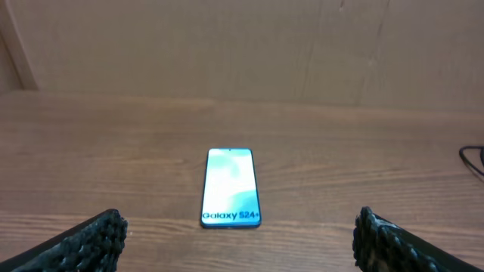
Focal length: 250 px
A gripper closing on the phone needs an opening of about 7.2 cm.
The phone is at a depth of 31.4 cm.
